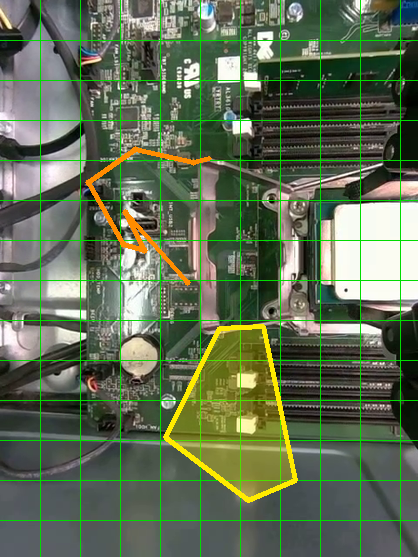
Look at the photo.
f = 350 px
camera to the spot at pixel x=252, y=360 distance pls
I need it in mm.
160 mm
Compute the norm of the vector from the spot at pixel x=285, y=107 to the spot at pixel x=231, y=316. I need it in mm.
106 mm
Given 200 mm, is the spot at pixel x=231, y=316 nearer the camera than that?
Yep
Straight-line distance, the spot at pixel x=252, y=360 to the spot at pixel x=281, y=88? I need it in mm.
126 mm
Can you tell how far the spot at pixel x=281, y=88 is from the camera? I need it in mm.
157 mm
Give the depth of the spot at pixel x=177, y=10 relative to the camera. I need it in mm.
176 mm
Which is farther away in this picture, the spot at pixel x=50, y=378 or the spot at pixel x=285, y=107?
The spot at pixel x=50, y=378
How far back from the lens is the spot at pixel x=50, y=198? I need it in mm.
138 mm
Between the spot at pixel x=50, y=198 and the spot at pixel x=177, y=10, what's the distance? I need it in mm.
122 mm
